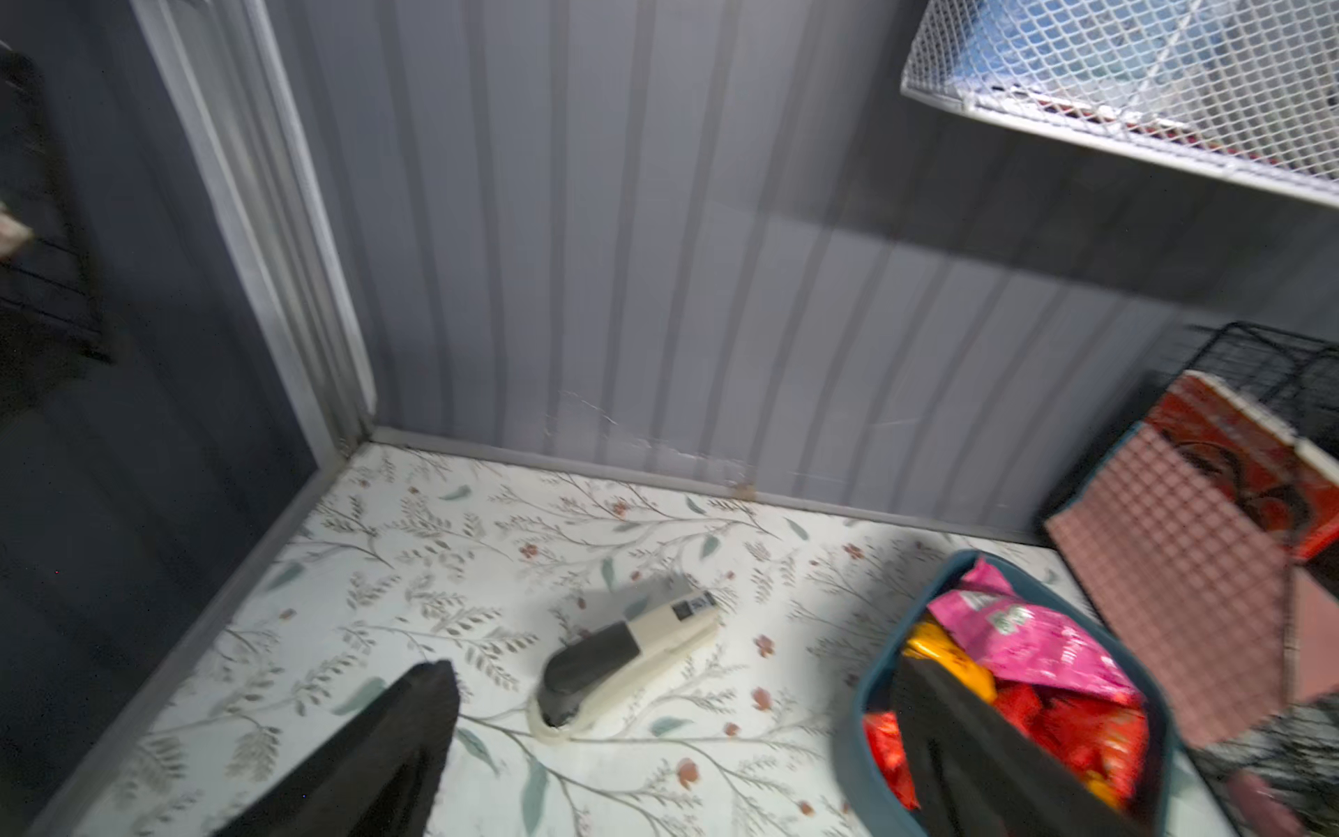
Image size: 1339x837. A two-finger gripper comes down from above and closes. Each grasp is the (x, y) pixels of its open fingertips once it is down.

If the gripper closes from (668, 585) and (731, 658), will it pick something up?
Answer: No

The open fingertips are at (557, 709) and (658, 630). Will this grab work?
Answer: No

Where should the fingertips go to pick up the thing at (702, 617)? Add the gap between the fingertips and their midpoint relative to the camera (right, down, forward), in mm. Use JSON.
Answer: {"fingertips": [[616, 611], [653, 702]], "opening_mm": 66, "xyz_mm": [-24, 158, 337]}

